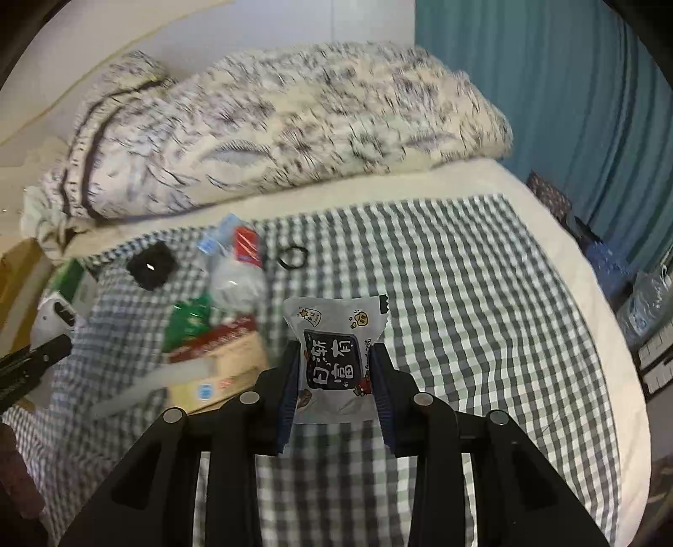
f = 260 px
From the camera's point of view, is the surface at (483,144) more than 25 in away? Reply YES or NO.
NO
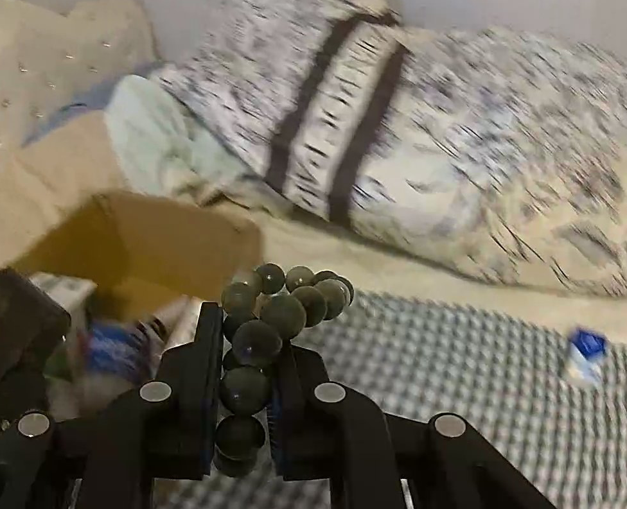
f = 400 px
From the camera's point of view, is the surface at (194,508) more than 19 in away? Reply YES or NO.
NO
